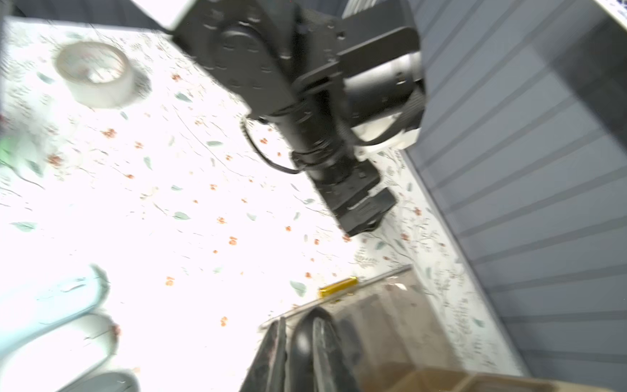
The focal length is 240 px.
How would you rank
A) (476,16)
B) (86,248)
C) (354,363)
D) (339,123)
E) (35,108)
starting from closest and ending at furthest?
(354,363) < (339,123) < (86,248) < (35,108) < (476,16)

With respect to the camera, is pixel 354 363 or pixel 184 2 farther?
pixel 184 2

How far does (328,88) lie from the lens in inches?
6.71

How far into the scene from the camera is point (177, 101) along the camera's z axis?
43.9 centimetres

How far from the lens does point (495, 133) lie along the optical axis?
0.479 metres

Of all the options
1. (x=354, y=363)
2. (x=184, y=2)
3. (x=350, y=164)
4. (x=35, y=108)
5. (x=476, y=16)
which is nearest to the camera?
(x=354, y=363)

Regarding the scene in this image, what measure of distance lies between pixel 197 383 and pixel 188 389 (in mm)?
10

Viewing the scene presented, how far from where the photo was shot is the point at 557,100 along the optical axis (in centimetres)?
40.1

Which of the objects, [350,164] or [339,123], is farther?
[350,164]

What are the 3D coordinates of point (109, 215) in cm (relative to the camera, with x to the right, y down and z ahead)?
(-28.3, 2.5, 32.2)

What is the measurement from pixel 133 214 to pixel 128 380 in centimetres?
19.1

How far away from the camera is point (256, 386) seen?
6.3 centimetres

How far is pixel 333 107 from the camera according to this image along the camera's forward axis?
18.5 centimetres

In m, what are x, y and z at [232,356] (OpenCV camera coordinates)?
(-0.105, 0.192, 0.305)

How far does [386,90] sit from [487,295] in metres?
0.522

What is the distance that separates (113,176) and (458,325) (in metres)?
0.618

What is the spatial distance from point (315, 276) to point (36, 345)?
0.325 m

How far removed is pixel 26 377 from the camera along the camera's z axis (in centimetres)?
21.9

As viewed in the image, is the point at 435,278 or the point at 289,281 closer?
the point at 289,281

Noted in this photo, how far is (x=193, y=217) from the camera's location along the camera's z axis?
0.361 m

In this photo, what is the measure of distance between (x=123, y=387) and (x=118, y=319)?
6.8cm

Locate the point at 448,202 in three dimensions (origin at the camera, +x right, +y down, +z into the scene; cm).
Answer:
(31.7, 1.5, 58.2)

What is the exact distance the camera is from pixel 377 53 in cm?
15.7
